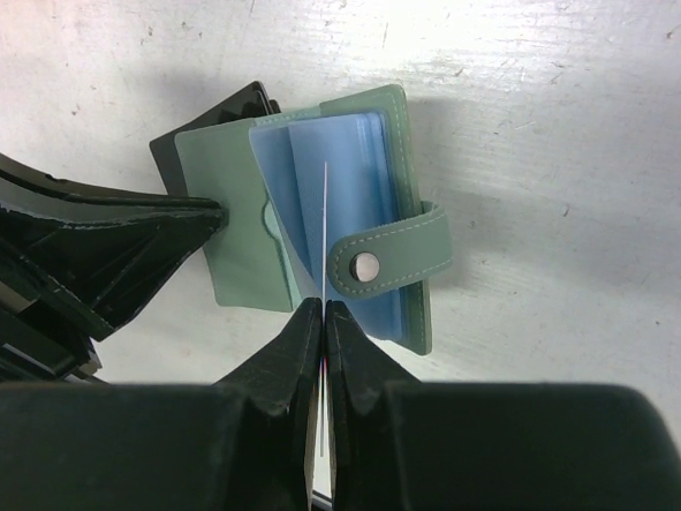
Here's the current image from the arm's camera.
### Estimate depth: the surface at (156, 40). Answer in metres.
0.240 metres

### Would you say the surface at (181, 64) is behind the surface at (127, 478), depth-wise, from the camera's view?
yes

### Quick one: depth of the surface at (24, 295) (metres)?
0.170 metres

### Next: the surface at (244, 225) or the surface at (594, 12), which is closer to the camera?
the surface at (594, 12)

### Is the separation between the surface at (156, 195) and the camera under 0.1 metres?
no

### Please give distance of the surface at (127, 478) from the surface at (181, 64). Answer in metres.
0.249 metres

